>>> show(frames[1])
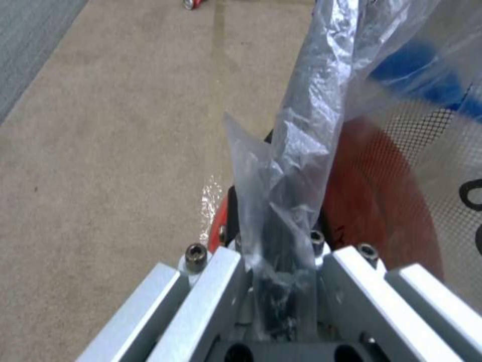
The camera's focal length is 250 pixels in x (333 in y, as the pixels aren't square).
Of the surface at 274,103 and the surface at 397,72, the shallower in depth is the surface at 397,72.
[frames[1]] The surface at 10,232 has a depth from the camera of 0.47 meters.
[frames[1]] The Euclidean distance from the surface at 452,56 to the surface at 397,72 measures 0.03 meters.
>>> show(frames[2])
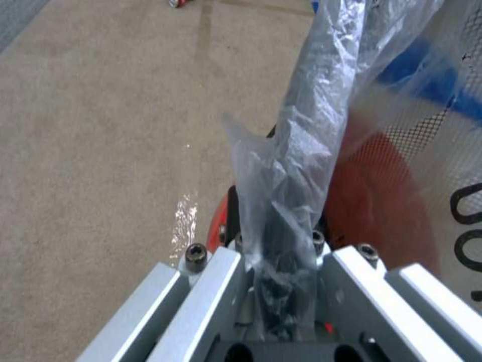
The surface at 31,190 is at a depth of 0.46 meters.
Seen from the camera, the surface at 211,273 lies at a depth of 0.08 meters.
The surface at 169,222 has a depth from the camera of 0.46 meters.
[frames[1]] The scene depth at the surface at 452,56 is 0.14 meters.
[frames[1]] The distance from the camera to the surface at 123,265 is 0.45 meters.
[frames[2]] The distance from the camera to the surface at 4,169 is 0.47 meters.
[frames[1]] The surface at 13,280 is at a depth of 0.42 meters.
